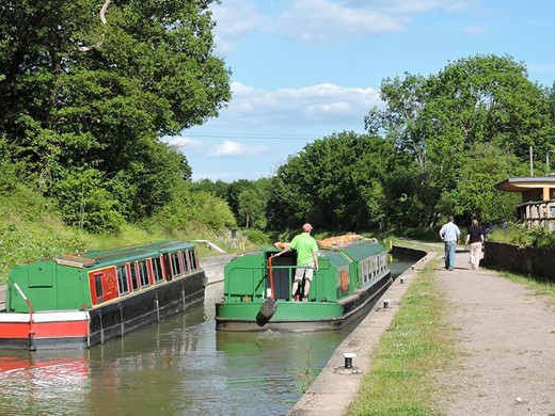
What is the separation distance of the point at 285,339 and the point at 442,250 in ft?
106

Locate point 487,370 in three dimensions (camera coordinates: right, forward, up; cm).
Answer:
(249, 1042, -193)

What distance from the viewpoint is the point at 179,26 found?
137 ft

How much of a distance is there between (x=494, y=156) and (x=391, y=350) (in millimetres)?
58646

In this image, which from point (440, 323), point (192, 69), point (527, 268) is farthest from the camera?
point (192, 69)

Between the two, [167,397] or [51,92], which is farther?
[51,92]

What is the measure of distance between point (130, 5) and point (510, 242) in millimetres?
20385

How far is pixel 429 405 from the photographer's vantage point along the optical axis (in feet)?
28.4

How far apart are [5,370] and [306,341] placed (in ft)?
19.3

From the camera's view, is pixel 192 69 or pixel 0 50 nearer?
pixel 0 50

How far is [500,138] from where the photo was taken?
2963 inches

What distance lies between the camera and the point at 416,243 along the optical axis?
6150 cm

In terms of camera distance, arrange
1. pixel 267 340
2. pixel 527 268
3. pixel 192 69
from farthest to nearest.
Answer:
1. pixel 192 69
2. pixel 527 268
3. pixel 267 340

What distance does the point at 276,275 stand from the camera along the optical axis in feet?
65.8

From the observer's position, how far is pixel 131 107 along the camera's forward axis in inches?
1358

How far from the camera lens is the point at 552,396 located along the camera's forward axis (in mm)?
8729

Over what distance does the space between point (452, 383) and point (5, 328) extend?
10322 mm

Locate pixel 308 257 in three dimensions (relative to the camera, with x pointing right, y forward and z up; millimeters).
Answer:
(691, 19224, -1089)

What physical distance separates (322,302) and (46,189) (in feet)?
62.5

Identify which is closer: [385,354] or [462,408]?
[462,408]

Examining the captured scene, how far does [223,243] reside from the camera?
48.6 m

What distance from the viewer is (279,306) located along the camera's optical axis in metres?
18.7

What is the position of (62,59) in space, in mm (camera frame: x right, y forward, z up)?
(-8904, 36191, 6164)
